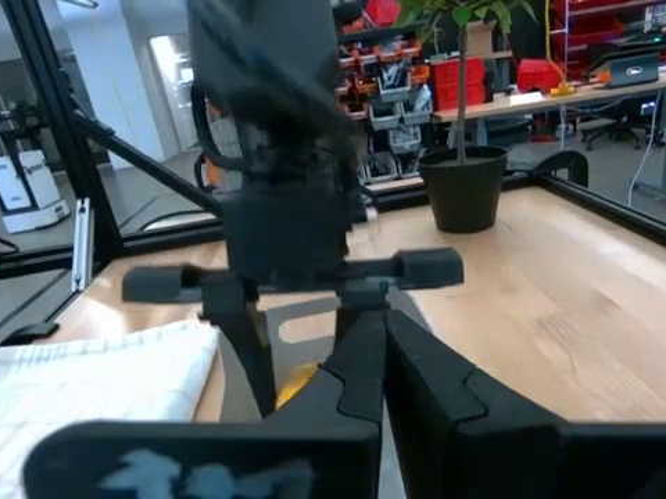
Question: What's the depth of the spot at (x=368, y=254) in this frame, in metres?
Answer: 0.600 metres.

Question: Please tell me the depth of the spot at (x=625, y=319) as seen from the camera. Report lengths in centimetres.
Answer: 37.8 centimetres.

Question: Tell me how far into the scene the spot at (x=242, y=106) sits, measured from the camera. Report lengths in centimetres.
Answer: 19.0 centimetres.

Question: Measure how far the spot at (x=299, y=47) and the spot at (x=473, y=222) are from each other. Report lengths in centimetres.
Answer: 46.7 centimetres.

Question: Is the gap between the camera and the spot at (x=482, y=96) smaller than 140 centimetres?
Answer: Nope.

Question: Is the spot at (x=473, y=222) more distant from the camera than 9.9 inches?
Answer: Yep.

